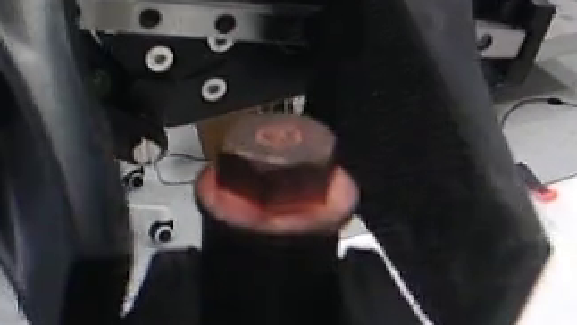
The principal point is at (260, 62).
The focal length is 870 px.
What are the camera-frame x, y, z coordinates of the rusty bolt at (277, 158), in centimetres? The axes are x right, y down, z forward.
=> (0.2, 1.1, 9.8)
